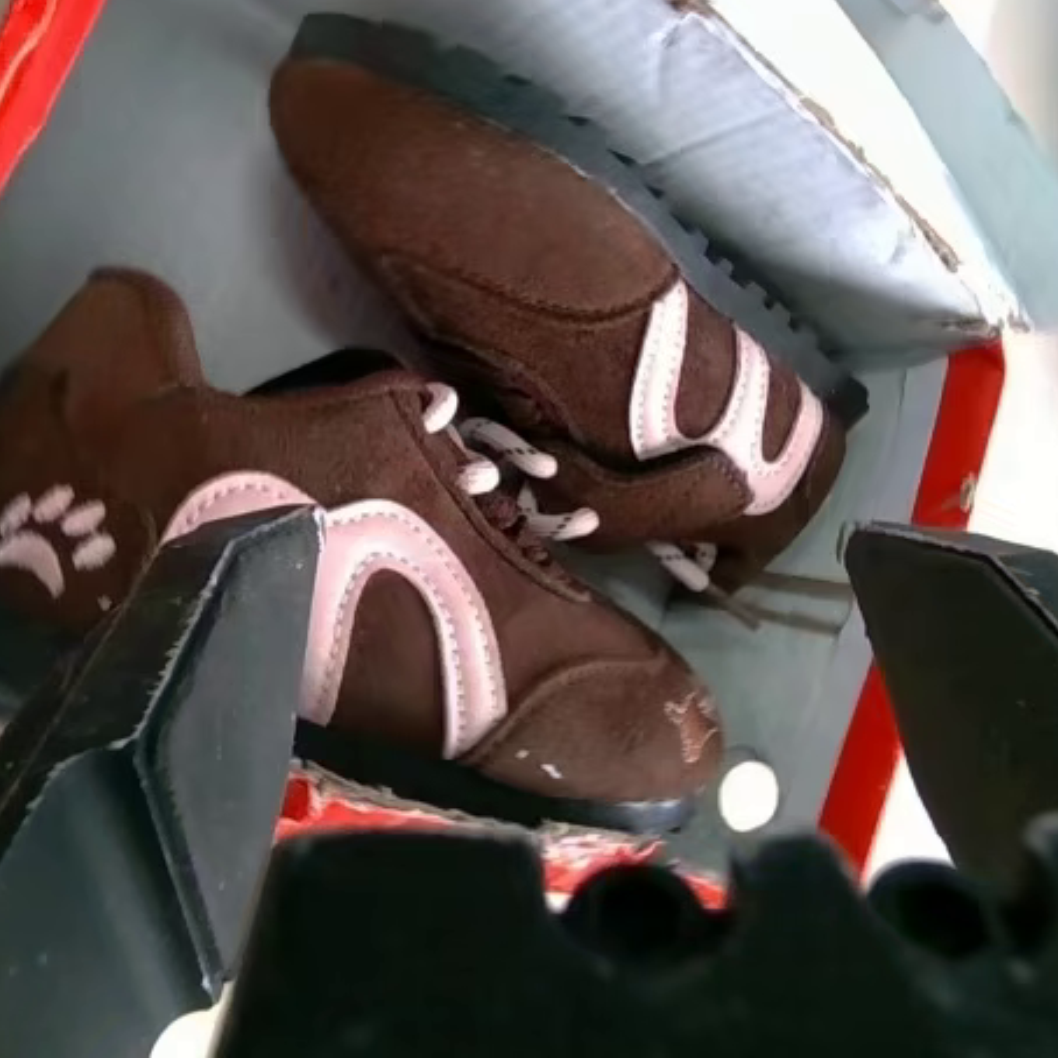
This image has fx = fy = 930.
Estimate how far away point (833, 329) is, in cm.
22.7
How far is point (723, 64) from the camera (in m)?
0.165
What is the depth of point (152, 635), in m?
0.068
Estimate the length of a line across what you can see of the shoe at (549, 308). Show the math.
Physical span ≈ 15.3 cm
Edge pixels: (290, 56), (789, 542)
Span in the image = sqrt((789 - 290)^2 + (542 - 56)^2) = 697 px
